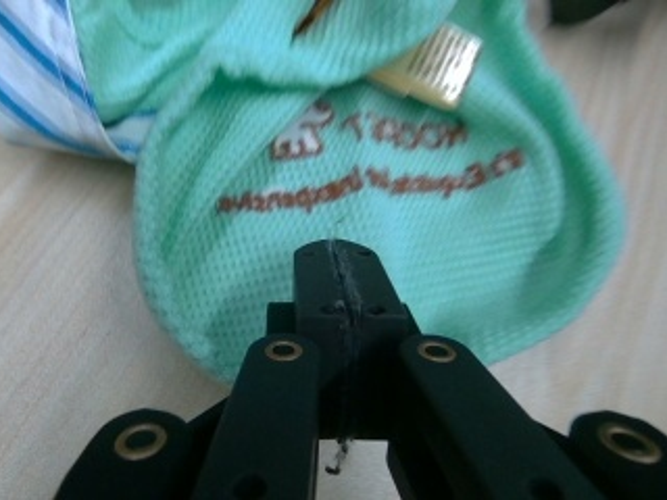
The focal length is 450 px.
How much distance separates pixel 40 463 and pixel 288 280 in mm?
70

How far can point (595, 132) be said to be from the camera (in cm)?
17.0

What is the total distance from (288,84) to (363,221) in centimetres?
3.8

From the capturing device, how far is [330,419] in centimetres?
7.8

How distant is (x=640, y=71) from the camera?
0.186 metres

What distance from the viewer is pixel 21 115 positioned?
10.6 cm

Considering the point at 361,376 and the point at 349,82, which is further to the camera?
the point at 349,82

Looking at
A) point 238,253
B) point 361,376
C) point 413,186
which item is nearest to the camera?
point 361,376

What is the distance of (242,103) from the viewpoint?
10.8cm

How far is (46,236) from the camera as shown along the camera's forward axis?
114mm

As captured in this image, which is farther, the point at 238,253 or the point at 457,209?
the point at 457,209

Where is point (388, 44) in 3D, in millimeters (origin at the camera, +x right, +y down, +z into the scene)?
(15, -58, 130)

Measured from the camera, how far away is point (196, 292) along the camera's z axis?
94 millimetres

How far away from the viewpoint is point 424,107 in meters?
0.140

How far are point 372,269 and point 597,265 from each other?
0.264ft

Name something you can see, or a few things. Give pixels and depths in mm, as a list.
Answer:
- tan label (428, 67): 134 mm

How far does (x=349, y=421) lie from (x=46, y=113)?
0.332 feet

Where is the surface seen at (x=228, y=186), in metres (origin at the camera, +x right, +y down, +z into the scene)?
(-0.024, -0.014, 0.101)
